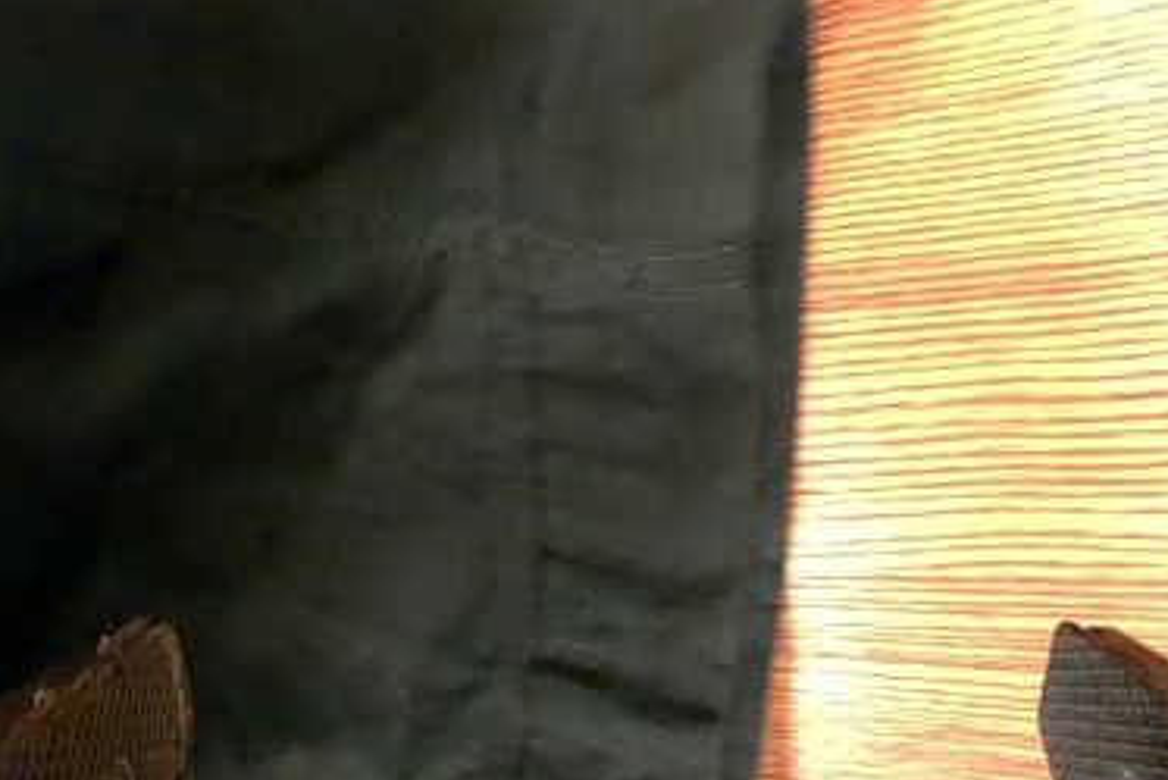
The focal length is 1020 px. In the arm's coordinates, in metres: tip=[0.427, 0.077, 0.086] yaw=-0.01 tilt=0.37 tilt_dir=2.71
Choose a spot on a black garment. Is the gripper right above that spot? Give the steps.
Black garment: pixel (227, 217)
Spot straight below the gripper: (818, 352)
Gap right in the image ≈ -0.125 m
Gap up in the image ≈ 0.016 m
Image right, in the arm's axes = (cos(yaw), sin(yaw)) = (cos(-0.01), sin(-0.01)) = (1.000, -0.010)
Image up, in the arm's axes = (-sin(yaw), cos(yaw)) = (0.010, 1.000)
Move = gap right × image right + gap up × image up = -0.125 × (1.000, -0.010) + 0.016 × (0.010, 1.000) = (-0.125, 0.017) m
New position = tip + move = (0.427, 0.077) + (-0.125, 0.017) = (0.302, 0.094) m
Length of the move = √((-0.125)² + 0.017²) = 0.126 m
Lined up (within 0.02 m)? 0.126 ≥ 0.02, so no
